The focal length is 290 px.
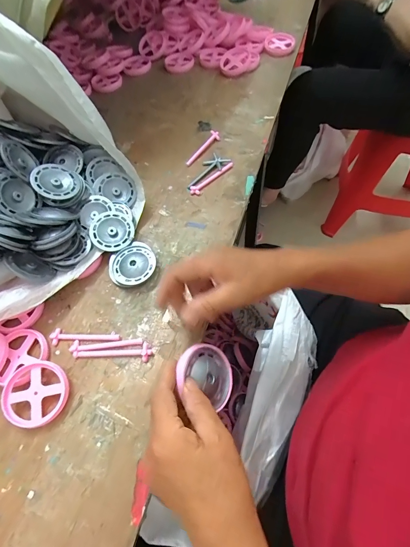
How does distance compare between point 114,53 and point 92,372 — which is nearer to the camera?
point 92,372

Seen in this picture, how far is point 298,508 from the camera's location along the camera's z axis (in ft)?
0.914

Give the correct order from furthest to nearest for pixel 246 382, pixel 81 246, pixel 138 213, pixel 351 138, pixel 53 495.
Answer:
1. pixel 351 138
2. pixel 246 382
3. pixel 138 213
4. pixel 81 246
5. pixel 53 495

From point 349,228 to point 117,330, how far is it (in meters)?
1.155

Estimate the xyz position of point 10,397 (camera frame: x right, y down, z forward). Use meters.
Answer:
(-0.203, 0.129, 0.303)

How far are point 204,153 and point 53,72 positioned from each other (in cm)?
22.9

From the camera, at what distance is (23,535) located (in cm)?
25.8

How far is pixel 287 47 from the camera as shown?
0.636 m

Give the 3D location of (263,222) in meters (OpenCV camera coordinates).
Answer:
(0.271, -0.238, 1.346)

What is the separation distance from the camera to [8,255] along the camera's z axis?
33.7 centimetres

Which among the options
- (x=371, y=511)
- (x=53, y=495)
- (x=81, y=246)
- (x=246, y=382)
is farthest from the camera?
(x=246, y=382)

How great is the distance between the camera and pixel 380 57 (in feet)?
2.490

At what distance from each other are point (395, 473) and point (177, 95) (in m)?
0.651

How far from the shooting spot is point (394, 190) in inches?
59.01

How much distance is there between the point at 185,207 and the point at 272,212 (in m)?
0.990

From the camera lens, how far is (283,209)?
1.348 m

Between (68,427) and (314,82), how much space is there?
3.200 ft

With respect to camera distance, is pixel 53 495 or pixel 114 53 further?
pixel 114 53

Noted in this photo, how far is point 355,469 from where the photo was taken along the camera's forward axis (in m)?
0.246

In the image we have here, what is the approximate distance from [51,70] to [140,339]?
1.103ft

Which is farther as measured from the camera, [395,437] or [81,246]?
[81,246]

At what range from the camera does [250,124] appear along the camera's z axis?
51.4 cm

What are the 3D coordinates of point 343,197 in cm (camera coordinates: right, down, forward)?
(57.4, -31.3, 120.3)
